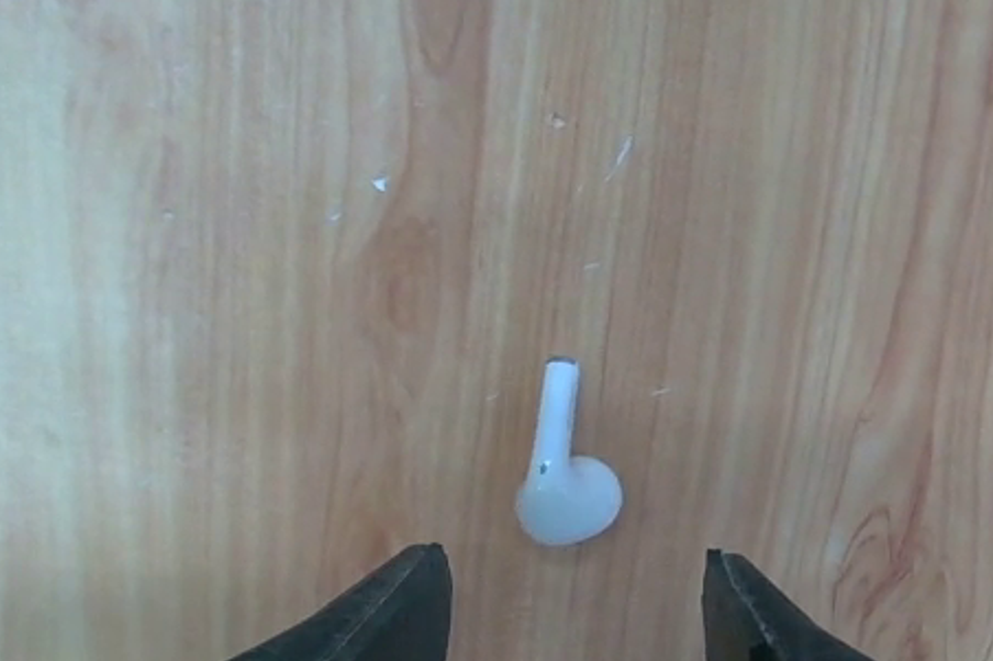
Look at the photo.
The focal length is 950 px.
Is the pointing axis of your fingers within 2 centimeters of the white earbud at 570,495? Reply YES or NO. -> YES.
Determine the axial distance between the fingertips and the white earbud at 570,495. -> Close to 0.023 meters.
